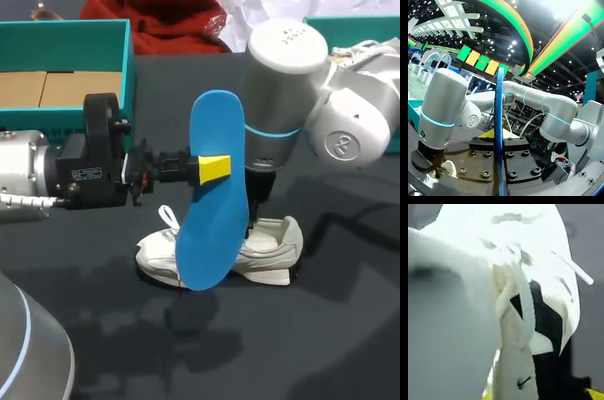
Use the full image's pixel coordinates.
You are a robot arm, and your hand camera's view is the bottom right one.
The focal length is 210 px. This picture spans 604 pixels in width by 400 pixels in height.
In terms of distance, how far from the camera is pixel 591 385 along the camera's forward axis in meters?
0.145

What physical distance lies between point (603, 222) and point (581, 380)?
144 millimetres

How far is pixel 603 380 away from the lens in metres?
0.144

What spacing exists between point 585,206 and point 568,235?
4.0cm

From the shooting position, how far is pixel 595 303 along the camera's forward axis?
0.514ft

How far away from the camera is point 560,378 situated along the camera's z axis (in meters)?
0.150

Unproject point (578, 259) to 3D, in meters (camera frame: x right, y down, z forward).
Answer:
(0.060, -0.037, 0.167)

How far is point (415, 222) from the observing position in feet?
0.709

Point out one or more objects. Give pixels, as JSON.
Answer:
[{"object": "shoe", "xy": [511, 221]}]

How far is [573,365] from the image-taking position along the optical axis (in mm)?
151

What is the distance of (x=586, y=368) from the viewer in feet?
0.487

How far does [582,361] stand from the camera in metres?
0.150

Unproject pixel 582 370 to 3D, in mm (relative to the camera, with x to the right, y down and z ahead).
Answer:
(59, 54, 149)

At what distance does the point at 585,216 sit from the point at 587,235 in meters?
0.022

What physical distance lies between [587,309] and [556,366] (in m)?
0.052
